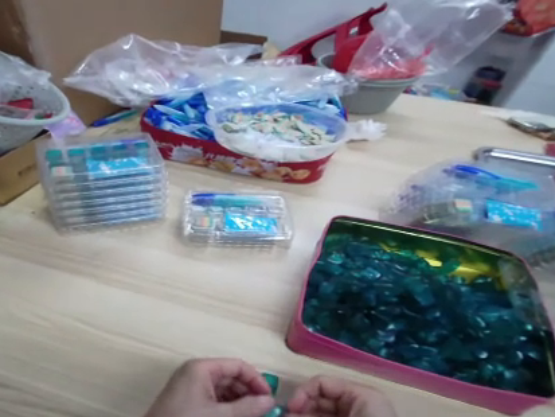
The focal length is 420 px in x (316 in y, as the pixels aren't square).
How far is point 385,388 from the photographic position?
43.6cm

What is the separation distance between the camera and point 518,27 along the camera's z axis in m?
1.660

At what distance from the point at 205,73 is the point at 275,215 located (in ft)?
1.541

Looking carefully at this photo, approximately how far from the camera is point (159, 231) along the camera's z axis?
1.876 feet

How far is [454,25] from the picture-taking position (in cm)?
95.3

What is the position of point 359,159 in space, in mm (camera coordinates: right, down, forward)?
(150, -121, 837)

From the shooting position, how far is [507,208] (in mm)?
585

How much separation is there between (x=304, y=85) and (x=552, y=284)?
22.76 inches

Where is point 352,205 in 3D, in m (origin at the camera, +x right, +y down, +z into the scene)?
(0.115, -0.007, 0.702)

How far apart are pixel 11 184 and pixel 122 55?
365 millimetres

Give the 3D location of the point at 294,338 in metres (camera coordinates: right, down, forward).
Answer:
(0.016, 0.183, 0.453)

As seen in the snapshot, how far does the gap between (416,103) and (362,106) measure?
0.705 feet

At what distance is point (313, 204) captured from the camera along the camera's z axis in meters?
0.690

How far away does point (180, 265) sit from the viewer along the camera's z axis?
1.738 ft

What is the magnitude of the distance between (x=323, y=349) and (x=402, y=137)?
685 mm

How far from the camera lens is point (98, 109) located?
2.611ft

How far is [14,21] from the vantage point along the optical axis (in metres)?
0.569
